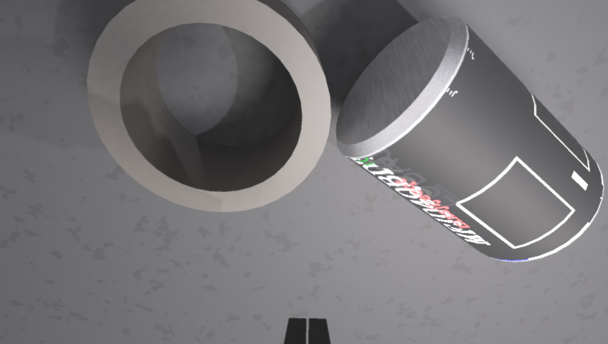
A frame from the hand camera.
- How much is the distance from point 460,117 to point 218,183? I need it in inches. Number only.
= 4.5
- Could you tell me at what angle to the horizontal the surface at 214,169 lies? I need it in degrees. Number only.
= 90
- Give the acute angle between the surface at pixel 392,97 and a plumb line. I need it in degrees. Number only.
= 0
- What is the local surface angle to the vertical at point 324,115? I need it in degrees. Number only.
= 90
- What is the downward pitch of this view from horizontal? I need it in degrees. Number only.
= 59
